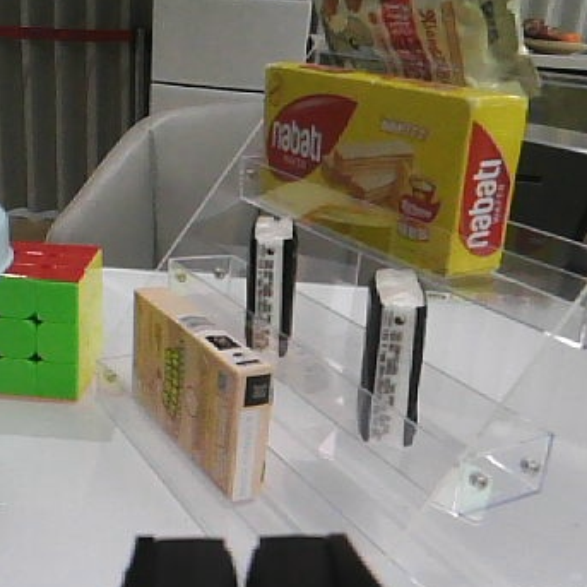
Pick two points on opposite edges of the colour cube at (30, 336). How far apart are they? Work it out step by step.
True span ≈ 11.4 cm
Edges: (30, 243), (30, 396)
Span in the image = 396 − 243 = 153 px
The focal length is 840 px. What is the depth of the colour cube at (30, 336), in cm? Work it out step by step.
Distance = focal length × true span / span in the image = 840 × 11.4 / 153 = 62.6 cm
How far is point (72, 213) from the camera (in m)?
1.036
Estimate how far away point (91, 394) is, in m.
0.619
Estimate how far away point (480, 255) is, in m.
0.442
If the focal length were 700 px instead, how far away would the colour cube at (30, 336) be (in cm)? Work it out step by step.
Distance = focal length × true span / span in the image = 700 × 11.4 / 153 = 52.2 cm
